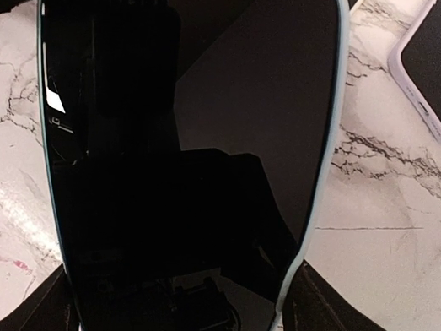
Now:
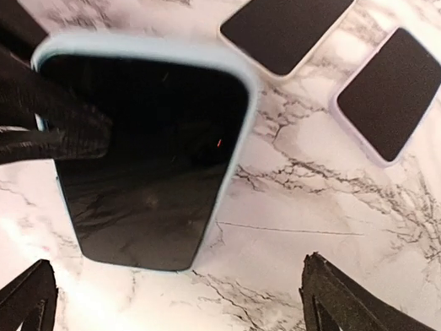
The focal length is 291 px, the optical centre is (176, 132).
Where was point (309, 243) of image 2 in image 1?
[367, 243]
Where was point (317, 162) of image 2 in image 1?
[378, 137]
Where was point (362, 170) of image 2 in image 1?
[424, 147]
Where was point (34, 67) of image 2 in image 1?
moved
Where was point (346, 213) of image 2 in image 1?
[408, 202]
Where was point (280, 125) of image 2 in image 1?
hidden
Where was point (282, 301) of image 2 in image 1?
hidden
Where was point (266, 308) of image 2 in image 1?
hidden
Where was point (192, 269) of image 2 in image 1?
hidden
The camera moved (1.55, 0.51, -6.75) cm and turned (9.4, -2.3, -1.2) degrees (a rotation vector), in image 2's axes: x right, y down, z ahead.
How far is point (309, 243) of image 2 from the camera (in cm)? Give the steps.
Match in image 1: (367, 243)
Lens distortion: too large to triangulate
Depth by eye: about 18.0 cm
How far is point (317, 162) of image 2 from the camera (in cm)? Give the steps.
Match in image 1: (378, 137)
Lens distortion: too large to triangulate
Depth by eye: about 19.8 cm
